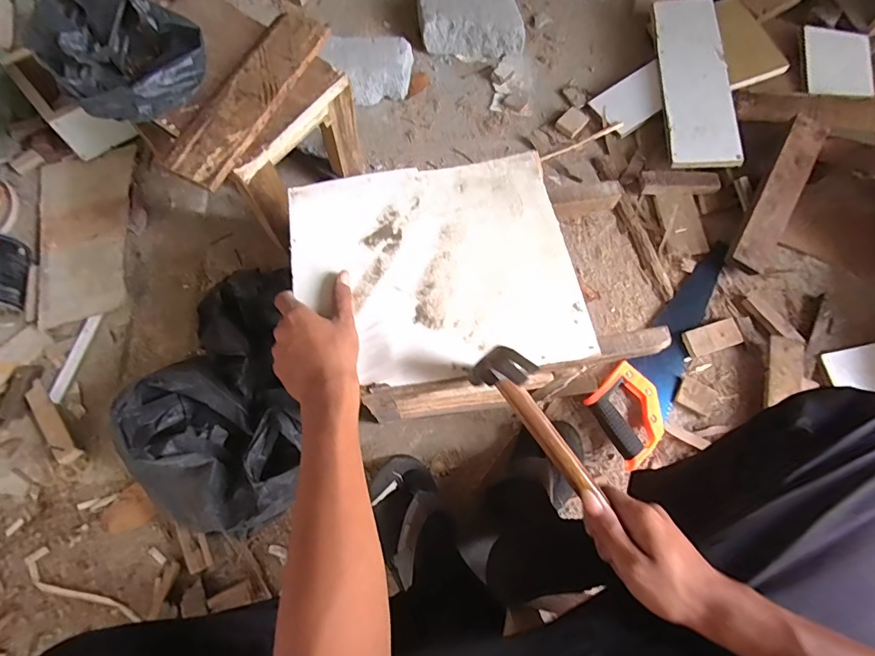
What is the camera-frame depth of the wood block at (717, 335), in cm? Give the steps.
Opposite edges: (685, 347), (739, 328)
True span across the line of sight: about 9.3 cm
Apparent span = sqrt((739 - 685)^2 + (347 - 328)^2) = 57 px
Focal length: about 460 px
Depth = focal length * true span / apparent span = 460 * 9.3 / 57 = 75.1 cm
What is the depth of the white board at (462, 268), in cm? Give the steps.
Opposite edges: (292, 292), (567, 251)
True span across the line of sight: about 31.2 cm
Apparent span = sqrt((567 - 292)^2 + (292 - 251)^2) = 278 px
Depth = focal length * true span / apparent span = 460 * 31.2 / 278 = 51.6 cm
